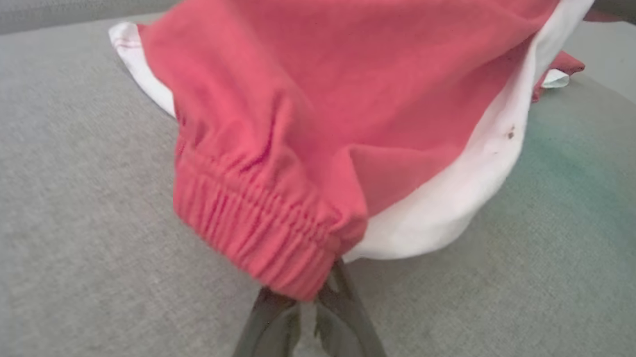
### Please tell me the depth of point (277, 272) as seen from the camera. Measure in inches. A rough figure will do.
3 inches

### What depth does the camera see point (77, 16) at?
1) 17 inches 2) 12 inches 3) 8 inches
1

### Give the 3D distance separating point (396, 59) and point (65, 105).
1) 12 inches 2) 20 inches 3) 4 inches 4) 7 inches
4

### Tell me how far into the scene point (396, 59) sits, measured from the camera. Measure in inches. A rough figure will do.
6 inches

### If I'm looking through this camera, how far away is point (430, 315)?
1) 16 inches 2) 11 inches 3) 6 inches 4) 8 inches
3

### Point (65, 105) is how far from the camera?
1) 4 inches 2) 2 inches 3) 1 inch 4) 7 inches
4

